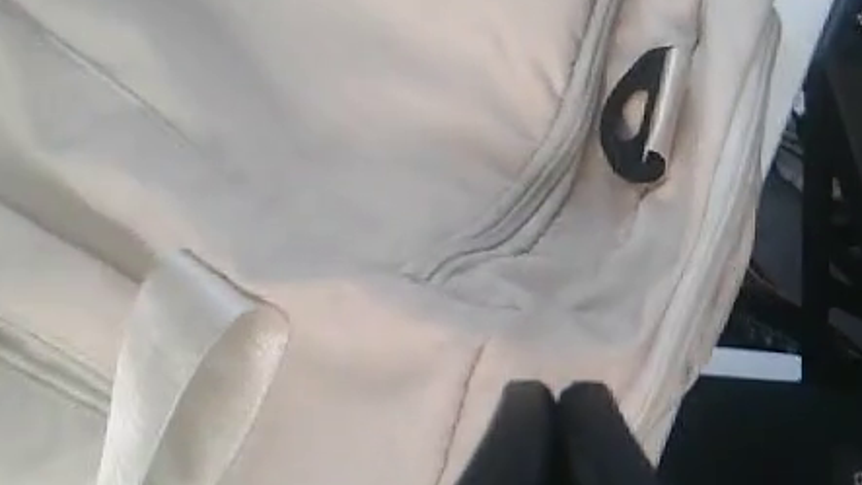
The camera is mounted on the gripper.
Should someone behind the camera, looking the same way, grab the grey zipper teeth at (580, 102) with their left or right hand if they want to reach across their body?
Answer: left
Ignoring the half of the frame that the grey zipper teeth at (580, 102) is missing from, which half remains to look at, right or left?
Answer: right
